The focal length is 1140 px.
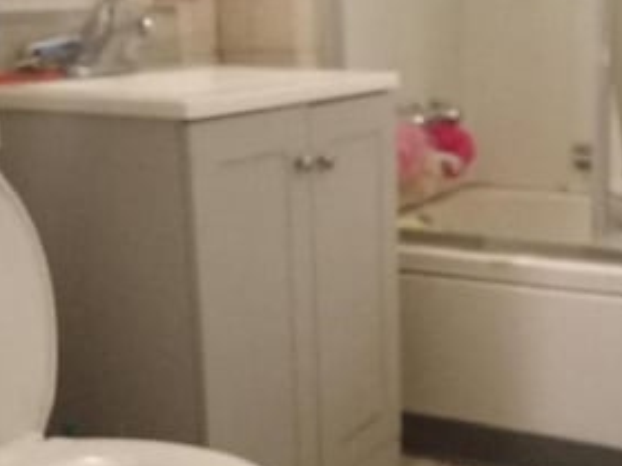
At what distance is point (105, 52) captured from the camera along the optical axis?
2104 millimetres

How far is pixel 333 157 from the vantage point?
1.89 meters

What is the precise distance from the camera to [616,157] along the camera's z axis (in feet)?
7.95

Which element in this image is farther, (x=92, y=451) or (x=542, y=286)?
(x=542, y=286)

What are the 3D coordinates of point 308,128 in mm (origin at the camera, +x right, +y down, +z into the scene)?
(-1, -165, 1828)

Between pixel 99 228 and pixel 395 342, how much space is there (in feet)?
2.15

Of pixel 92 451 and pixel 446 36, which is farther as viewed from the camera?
pixel 446 36

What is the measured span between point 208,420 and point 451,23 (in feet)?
6.00

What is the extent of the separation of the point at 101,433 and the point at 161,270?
31cm

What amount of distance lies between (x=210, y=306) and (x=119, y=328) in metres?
0.16

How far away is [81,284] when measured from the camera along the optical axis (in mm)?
1779

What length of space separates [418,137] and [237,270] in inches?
48.7

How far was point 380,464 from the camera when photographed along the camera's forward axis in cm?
211

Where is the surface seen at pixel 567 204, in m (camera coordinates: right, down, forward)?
(0.63, -0.07, 2.74)

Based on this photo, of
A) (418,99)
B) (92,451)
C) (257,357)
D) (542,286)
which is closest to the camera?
(92,451)

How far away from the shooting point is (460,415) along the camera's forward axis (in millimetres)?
2369

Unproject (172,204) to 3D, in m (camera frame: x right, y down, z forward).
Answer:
(-0.19, -0.04, 1.64)

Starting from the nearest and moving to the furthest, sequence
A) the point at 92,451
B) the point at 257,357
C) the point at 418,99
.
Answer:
1. the point at 92,451
2. the point at 257,357
3. the point at 418,99

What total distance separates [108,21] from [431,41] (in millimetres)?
1202

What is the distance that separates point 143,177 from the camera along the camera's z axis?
1.66m

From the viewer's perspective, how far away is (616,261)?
217 cm

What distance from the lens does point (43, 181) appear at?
5.81 feet

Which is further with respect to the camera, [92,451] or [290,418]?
[290,418]
